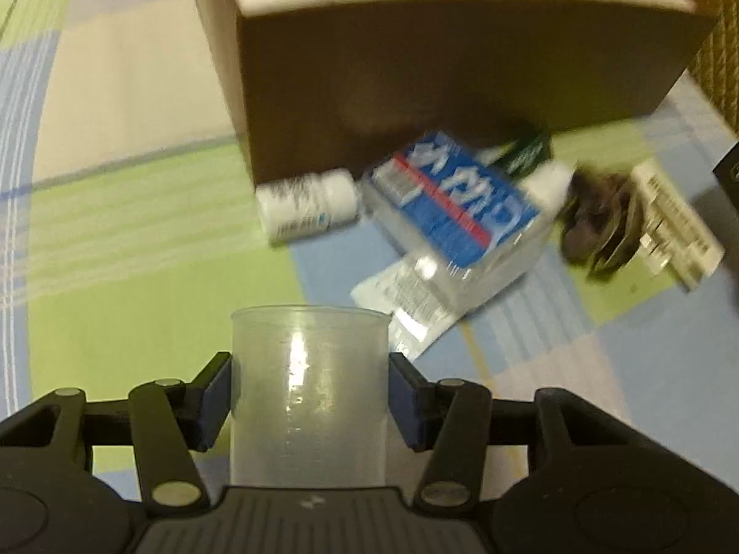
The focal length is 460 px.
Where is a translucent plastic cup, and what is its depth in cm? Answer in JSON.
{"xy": [307, 388], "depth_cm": 11.8}
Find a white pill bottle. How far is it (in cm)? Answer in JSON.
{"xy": [307, 215], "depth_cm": 22.5}
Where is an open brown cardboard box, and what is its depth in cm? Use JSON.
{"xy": [464, 61], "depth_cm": 19.0}
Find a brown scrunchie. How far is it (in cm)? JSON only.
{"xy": [600, 221], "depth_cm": 20.5}
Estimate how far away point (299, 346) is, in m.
0.121
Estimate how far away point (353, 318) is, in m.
0.125
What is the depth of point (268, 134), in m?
0.200
